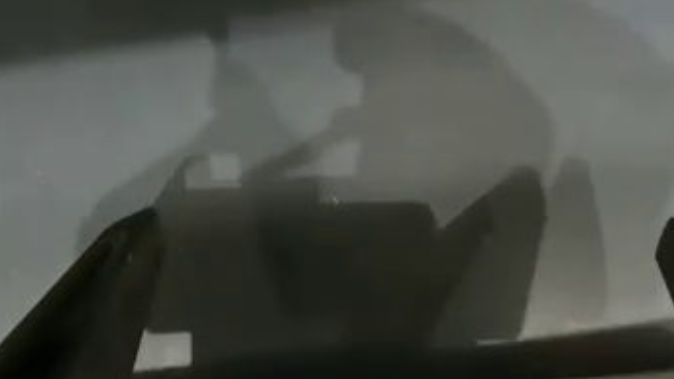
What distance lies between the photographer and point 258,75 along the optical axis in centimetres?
17.2

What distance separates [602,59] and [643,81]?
1.3 cm

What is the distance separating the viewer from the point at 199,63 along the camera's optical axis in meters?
0.171

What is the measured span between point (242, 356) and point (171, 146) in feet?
0.197

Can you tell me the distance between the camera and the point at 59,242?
0.171 metres

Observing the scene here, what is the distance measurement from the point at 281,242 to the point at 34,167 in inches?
2.63

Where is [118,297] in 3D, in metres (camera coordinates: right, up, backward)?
(-0.034, -0.017, -0.101)

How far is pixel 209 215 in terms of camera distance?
6.81 inches

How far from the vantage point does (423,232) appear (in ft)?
0.575

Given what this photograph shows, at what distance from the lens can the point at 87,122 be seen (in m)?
0.171

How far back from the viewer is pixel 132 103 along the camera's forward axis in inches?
6.73

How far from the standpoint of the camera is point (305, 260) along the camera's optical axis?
0.175 m

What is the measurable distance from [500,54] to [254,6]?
2.56 inches

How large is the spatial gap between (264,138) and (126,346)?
3.11 inches

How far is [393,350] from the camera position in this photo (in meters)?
0.177

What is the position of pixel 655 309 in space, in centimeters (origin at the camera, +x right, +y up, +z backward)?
(9.2, -3.4, -17.6)

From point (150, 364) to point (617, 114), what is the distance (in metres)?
0.144

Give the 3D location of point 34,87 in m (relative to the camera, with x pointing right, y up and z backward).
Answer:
(-0.077, 0.025, -0.169)
